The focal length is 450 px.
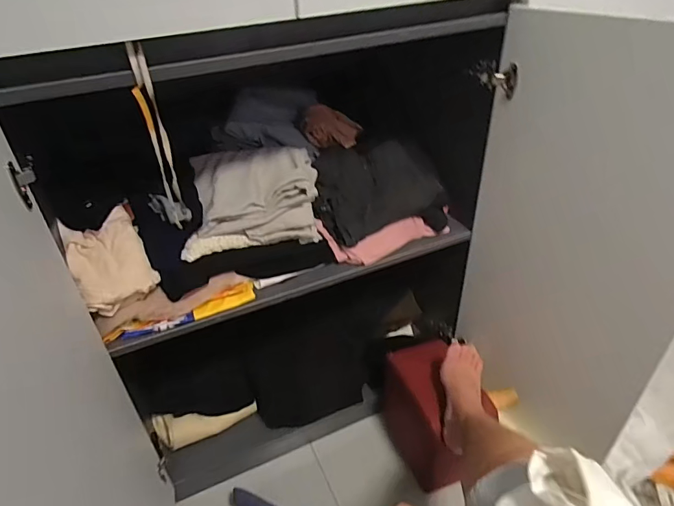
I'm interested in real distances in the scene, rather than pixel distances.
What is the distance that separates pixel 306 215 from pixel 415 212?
0.309m

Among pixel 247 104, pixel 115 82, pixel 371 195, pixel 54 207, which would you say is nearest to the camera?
pixel 115 82

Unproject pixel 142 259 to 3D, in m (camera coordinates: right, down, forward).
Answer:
(-0.347, 0.011, 0.783)

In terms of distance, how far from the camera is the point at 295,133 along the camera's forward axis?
1.035m

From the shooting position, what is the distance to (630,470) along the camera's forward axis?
3.321 feet

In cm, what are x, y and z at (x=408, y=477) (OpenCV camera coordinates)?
(17.9, 56.3, 112.8)

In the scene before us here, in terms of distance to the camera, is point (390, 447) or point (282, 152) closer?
point (282, 152)

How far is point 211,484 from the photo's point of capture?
108.7cm

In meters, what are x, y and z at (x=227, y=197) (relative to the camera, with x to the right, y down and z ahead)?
(-0.206, -0.104, 0.827)

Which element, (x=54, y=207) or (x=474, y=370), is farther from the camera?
(x=474, y=370)

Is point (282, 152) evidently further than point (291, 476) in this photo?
No

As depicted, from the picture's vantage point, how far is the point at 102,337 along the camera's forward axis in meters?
0.755

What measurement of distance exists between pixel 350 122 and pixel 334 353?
2.062ft

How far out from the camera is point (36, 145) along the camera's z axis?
762 millimetres

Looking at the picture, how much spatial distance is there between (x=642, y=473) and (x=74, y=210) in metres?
1.282

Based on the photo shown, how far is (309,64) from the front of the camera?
1.171 meters

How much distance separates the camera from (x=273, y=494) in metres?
1.096

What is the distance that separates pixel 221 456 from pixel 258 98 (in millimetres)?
913

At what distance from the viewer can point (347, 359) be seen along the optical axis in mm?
1272

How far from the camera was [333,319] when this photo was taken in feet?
4.180

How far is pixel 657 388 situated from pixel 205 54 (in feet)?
4.519

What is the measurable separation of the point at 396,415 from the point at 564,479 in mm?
770

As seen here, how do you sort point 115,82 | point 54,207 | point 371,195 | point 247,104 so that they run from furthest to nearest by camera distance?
point 247,104 > point 371,195 > point 54,207 > point 115,82
